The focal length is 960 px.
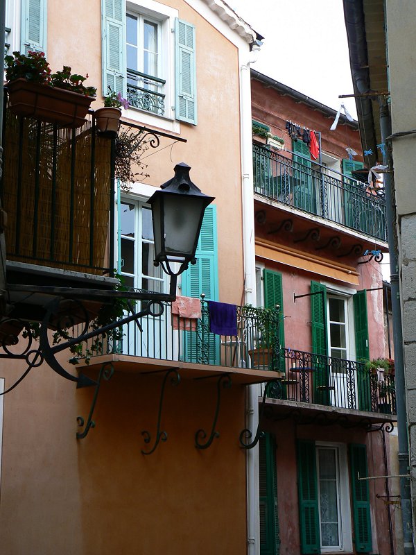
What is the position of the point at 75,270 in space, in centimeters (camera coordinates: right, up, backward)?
(-92, 5, -664)

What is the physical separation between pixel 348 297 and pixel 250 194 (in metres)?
4.16

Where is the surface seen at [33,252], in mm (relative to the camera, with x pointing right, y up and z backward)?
(-1168, 169, -6441)

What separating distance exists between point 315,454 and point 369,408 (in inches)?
57.3

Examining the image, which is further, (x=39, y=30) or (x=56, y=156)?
(x=39, y=30)

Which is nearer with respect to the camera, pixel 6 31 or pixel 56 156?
pixel 56 156

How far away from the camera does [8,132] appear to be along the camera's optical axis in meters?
6.53

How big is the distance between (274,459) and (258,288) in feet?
9.87

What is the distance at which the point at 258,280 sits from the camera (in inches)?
675

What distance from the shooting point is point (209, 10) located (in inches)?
642

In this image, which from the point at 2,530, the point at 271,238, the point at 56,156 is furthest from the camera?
the point at 271,238

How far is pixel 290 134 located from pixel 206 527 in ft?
27.4

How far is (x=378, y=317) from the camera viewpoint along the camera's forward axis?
776 inches

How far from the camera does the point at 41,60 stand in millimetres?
6602

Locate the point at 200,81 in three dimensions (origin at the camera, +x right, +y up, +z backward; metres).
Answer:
(-0.12, 3.24, -15.91)

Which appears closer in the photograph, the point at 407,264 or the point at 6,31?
the point at 407,264

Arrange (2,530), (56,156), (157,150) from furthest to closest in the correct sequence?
(157,150)
(2,530)
(56,156)

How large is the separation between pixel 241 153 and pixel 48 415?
19.6 feet

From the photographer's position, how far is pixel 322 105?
19531 mm

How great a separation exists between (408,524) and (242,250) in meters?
6.63

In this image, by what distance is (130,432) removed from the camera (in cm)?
1366

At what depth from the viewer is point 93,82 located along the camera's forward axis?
14.1 metres

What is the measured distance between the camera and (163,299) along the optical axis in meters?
6.38
